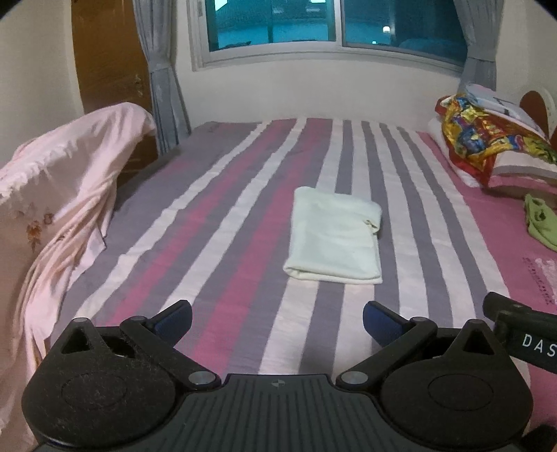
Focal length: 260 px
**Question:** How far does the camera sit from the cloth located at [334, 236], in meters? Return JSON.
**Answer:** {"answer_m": 0.524}

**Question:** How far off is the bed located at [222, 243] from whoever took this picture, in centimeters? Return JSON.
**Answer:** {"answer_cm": 57.2}

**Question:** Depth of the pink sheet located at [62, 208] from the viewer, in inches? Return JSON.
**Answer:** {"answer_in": 21.7}

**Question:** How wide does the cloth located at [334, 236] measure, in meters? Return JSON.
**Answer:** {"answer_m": 0.180}

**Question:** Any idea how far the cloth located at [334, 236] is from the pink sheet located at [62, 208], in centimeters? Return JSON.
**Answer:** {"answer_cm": 73.7}

